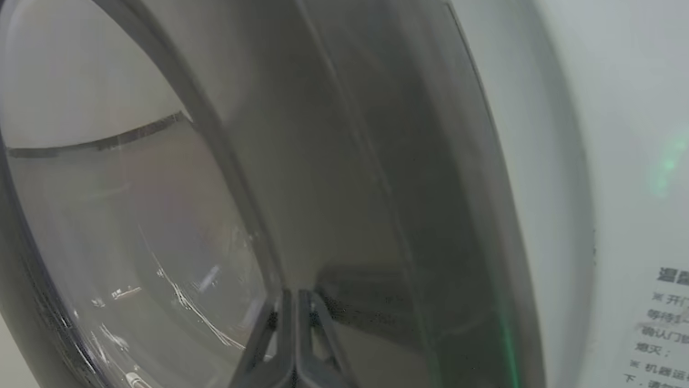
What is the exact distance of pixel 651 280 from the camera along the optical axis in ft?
0.514

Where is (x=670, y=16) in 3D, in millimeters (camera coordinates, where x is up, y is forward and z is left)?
(40, 119, -75)

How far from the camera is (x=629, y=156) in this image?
154mm

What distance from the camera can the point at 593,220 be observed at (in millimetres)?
171

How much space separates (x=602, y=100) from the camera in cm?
15.6

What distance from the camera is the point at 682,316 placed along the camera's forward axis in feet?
0.494

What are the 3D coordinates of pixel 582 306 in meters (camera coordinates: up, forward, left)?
(-0.044, 0.181, -0.092)

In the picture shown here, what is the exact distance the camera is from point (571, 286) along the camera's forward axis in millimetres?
182

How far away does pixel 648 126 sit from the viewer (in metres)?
0.144

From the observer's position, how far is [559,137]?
0.171 meters

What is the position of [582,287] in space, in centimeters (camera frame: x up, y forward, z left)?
(-3.6, 17.9, -9.0)

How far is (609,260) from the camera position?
0.556ft
